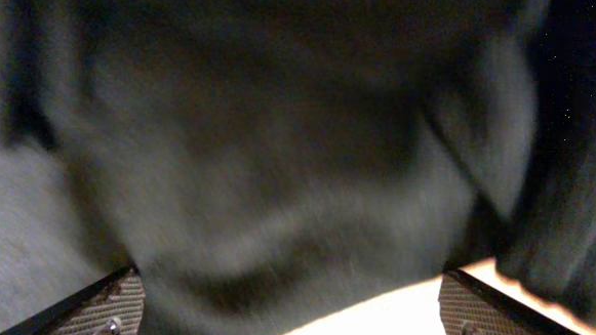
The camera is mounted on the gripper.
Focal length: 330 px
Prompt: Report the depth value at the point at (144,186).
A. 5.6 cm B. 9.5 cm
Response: B.

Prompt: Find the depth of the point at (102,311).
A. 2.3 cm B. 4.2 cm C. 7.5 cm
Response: C.

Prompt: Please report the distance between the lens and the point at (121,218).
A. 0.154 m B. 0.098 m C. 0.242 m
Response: B.

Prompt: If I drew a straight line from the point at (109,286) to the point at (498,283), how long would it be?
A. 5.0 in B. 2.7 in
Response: A.

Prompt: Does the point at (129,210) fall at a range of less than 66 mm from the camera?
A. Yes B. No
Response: B.

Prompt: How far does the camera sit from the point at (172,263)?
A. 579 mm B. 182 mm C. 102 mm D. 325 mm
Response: C.

